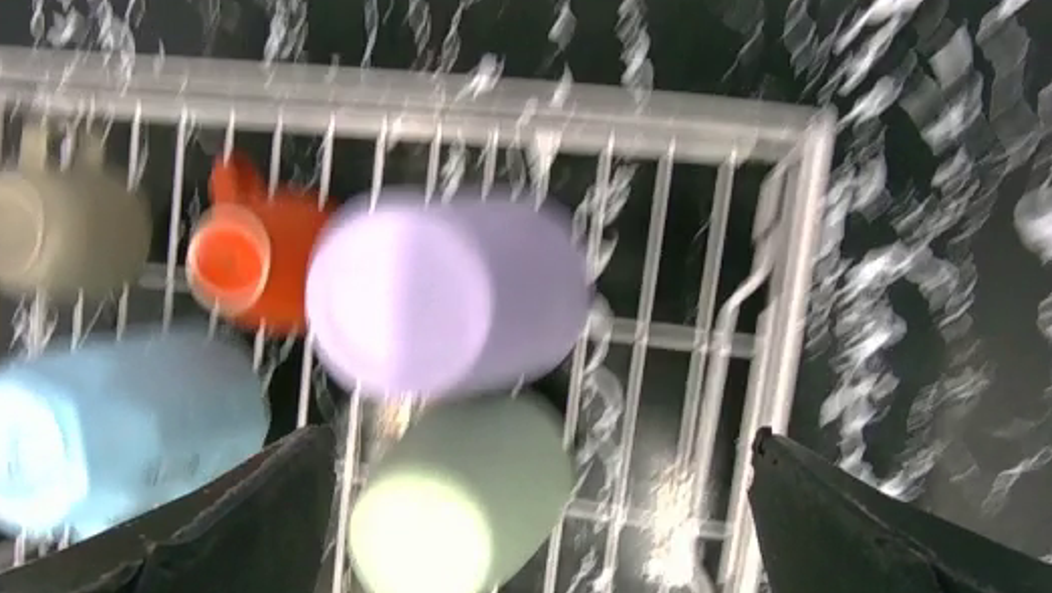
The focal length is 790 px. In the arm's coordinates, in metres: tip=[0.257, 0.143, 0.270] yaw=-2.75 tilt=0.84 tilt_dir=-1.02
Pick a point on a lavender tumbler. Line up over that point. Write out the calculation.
Lavender tumbler: at (460, 295)
Going straight down, the gripper lands at: (636, 366)
Offset right in the picture ≈ -0.039 m
Offset up in the picture ≈ 0.031 m
Picture right, in the arm's axes = (cos(yaw), sin(yaw)) = (cos(-2.75), sin(-2.75)) = (-0.924, -0.382)
Picture up, in the arm's axes = (-sin(yaw), cos(yaw)) = (0.382, -0.924)
Move = offset right · picture right + offset up · picture up = -0.039 · (-0.924, -0.382) + 0.031 · (0.382, -0.924) = (0.048, -0.014) m
New position = tip + move = (0.257, 0.143) + (0.048, -0.014) = (0.305, 0.129) m
Length of the move = √(0.048² + (-0.014)²) = 0.050 m
Lined up before moving (within 0.02 m)? 0.050 ≥ 0.02, so no
